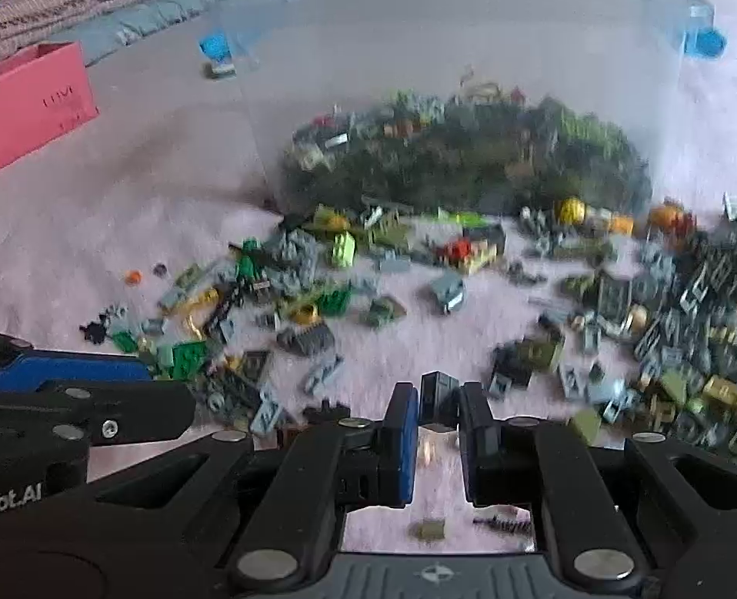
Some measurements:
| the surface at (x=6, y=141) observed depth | 516 mm |
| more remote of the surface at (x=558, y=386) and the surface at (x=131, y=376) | The surface at (x=558, y=386) |
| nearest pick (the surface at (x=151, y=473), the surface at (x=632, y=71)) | The surface at (x=151, y=473) |
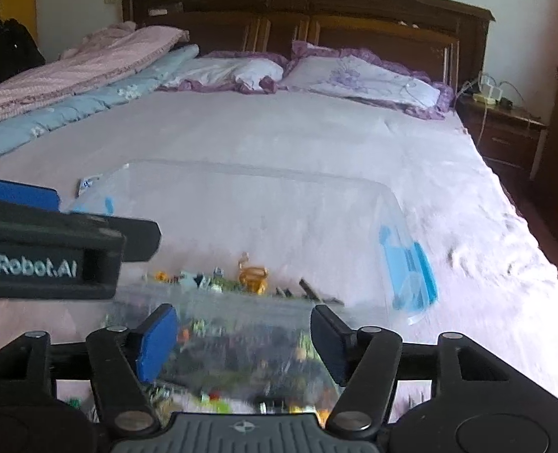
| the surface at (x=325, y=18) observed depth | 1635 mm |
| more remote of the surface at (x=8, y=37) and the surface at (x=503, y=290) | The surface at (x=8, y=37) |
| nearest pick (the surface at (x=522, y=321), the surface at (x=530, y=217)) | The surface at (x=522, y=321) |
